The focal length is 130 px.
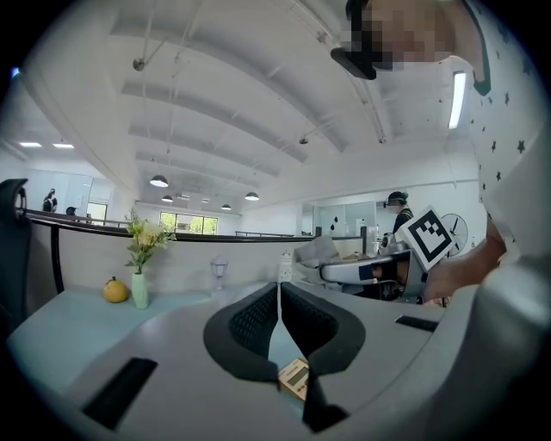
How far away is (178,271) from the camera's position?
1.544ft

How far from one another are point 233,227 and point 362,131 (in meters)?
5.413

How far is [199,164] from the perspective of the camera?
4193 mm

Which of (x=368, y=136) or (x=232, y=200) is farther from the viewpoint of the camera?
(x=232, y=200)

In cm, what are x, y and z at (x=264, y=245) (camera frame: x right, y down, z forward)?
(-6.9, 17.0, 79.1)

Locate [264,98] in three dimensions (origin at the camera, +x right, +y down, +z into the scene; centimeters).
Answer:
(-22.6, -244.2, 207.3)

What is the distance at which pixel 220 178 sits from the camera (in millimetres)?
4915

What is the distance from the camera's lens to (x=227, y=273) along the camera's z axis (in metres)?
0.622

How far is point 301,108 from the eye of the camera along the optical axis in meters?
2.180

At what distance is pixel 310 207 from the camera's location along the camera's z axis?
16.440 ft

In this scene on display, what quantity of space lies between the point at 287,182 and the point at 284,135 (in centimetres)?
192.4

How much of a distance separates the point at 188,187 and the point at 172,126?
291.1 cm

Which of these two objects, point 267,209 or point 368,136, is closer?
point 368,136

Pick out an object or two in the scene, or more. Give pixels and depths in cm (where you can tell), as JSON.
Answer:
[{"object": "yellow fruit", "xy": [116, 291]}, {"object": "small goblet", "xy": [219, 274], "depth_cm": 48.4}]

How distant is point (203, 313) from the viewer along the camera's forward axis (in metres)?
0.355

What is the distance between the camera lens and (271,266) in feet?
2.663

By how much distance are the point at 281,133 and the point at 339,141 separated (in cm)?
167.1

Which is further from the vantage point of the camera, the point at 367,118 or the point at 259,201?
the point at 259,201
